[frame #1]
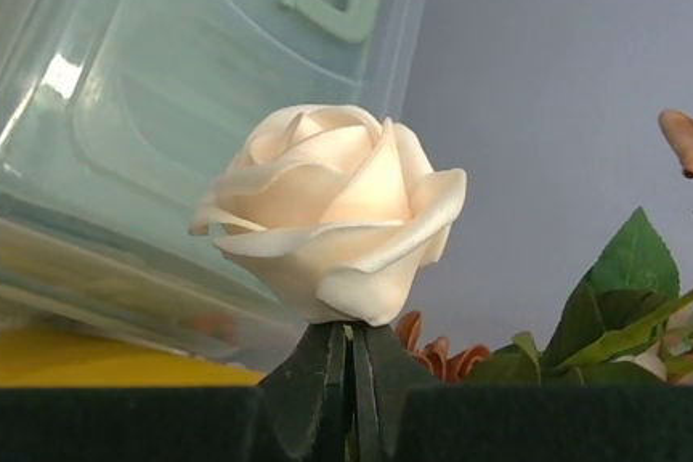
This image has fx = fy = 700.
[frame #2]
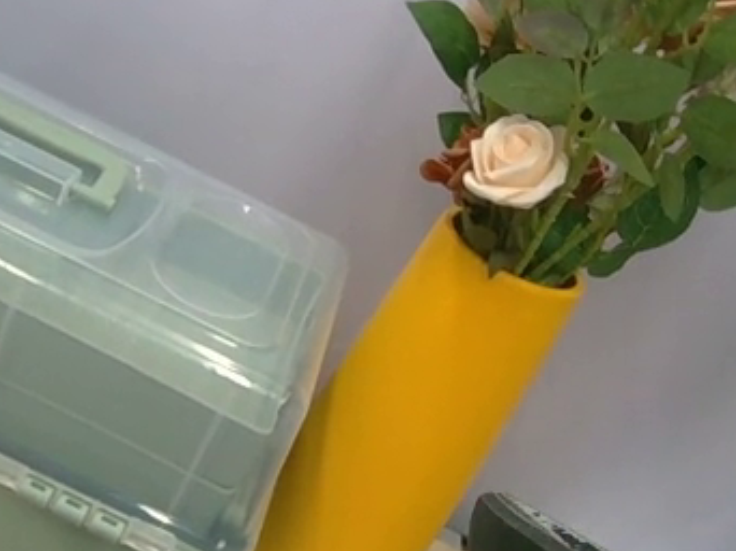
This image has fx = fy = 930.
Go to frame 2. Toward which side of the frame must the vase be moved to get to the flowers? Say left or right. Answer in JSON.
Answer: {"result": "right"}
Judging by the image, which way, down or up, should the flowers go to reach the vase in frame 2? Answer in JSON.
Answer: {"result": "down"}
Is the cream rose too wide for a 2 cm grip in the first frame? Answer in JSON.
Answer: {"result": true}
